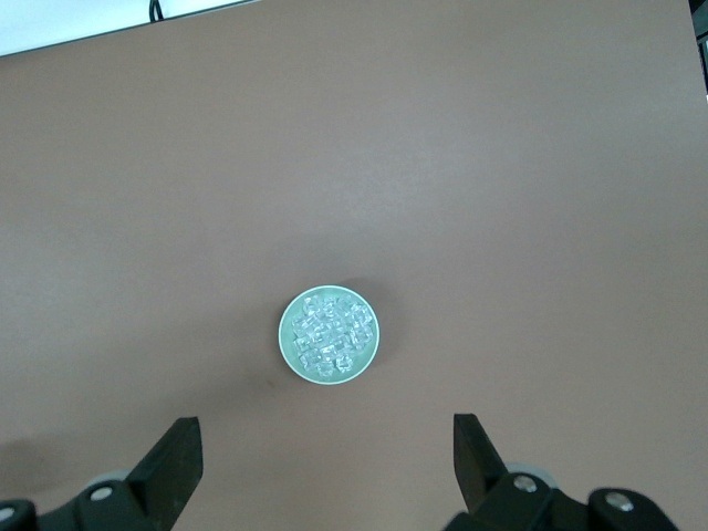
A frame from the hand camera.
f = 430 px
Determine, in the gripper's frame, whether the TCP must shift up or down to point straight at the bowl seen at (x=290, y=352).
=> down
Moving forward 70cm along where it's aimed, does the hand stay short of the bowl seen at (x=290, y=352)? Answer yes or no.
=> no
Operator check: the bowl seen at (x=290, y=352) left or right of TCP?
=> left
